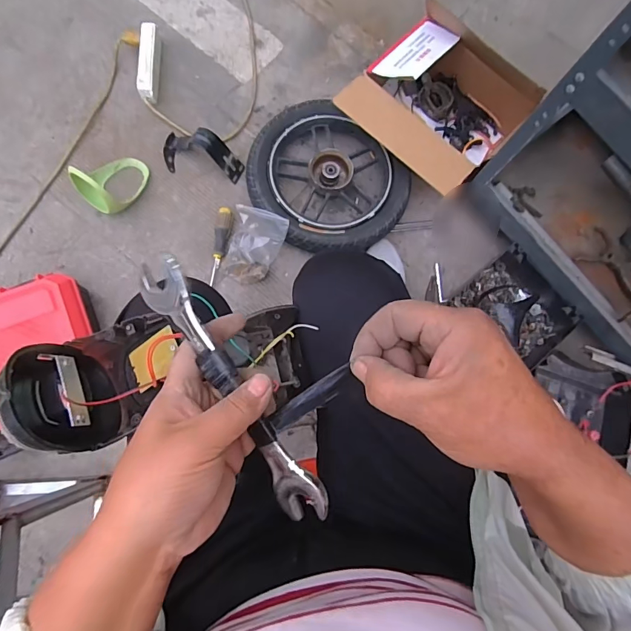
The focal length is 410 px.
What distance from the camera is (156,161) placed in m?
0.953

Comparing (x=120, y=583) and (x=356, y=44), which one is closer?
(x=120, y=583)

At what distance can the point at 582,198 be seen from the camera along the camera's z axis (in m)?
0.940

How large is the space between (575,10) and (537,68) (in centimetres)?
30.4

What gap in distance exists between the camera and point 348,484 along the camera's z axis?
41.5cm

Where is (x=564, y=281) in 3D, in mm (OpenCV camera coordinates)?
(513, -69, 848)

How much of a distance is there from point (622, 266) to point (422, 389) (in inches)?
35.09

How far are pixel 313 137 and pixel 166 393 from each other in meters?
0.863

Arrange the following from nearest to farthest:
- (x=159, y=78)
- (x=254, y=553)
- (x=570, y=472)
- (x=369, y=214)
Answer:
(x=570, y=472) → (x=254, y=553) → (x=369, y=214) → (x=159, y=78)

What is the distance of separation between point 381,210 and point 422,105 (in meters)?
0.318

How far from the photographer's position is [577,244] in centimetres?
89.8

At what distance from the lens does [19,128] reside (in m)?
0.970

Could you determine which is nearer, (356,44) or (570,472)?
(570,472)

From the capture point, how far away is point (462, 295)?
36.24 inches

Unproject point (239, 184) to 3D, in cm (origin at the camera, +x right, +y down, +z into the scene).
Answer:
(-17.6, -30.4, 95.6)

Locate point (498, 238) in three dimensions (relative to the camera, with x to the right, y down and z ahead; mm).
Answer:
(400, -169, 899)

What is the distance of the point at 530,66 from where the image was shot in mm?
1076

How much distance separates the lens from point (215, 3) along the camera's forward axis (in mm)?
1052

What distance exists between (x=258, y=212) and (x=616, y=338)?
2.515ft

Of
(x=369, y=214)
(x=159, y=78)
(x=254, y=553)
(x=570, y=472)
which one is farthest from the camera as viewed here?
(x=159, y=78)

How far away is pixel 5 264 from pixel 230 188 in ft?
1.724

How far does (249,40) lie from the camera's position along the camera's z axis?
1035mm

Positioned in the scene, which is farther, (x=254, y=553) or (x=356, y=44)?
(x=356, y=44)
